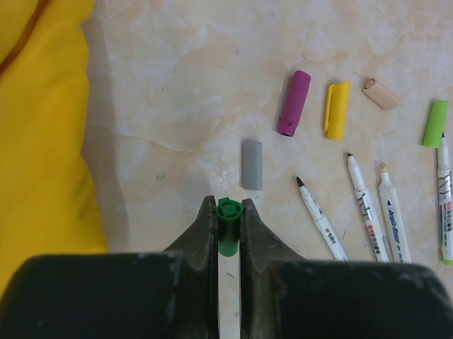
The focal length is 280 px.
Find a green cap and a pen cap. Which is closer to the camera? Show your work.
Green cap: at (439, 107), depth ≈ 23.5 cm
Pen cap: at (338, 91), depth ≈ 19.2 cm
Depths: 19.2 < 23.5
Closer to the camera: pen cap
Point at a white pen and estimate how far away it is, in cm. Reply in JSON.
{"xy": [321, 222], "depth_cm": 20.1}
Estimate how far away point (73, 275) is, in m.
0.033
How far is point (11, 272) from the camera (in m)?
0.121
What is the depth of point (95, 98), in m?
0.145
